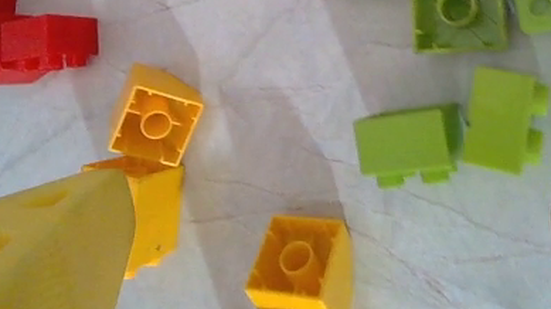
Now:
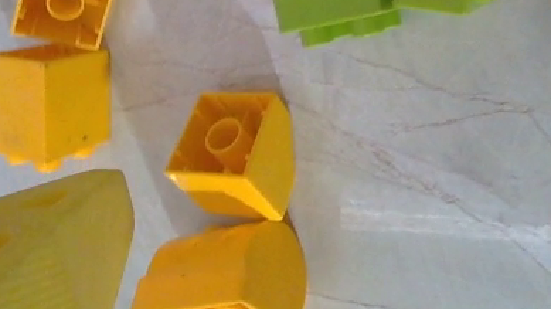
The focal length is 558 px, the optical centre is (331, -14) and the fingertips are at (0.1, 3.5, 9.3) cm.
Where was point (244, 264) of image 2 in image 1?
out of view
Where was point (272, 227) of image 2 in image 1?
out of view
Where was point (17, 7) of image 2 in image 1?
[118, 127]
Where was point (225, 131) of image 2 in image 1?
[297, 253]
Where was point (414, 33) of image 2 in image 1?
[467, 178]
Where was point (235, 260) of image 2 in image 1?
out of view
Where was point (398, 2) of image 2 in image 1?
[465, 159]
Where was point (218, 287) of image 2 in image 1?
out of view
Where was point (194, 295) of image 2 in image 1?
out of view
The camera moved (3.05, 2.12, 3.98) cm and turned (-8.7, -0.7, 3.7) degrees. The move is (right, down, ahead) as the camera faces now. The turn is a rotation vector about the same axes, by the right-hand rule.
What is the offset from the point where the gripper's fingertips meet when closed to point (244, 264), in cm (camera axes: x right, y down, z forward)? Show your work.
Same point in image 1: out of view, so can't triangulate
Estimated depth: about 16.9 cm
Right of the camera = (x - centre x) * depth / focal length = (244 - 331) * 16.9 / 558 = -2.6 cm
Down from the camera = (y - centre y) * depth / focal length = (264 - (-14)) * 16.9 / 558 = 8.4 cm
Offset = (right, down, depth) - fingertips = (-2.6, 8.4, 16.9) - (0.1, 3.5, 9.3) = (-2.7, 4.9, 7.6) cm
Would closing now pinch that exact spot? no
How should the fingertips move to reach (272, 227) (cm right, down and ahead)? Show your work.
Same point in image 1: out of view, so can't triangulate
Estimated depth: about 18.6 cm
Right of the camera = (x - centre x) * depth / focal length = (272 - 331) * 18.6 / 558 = -2.0 cm
Down from the camera = (y - centre y) * depth / focal length = (227 - (-14)) * 18.6 / 558 = 8.0 cm
Offset = (right, down, depth) - fingertips = (-2.0, 8.0, 18.6) - (0.1, 3.5, 9.3) = (-2.1, 4.5, 9.3) cm
Would closing now pinch that exact spot? no
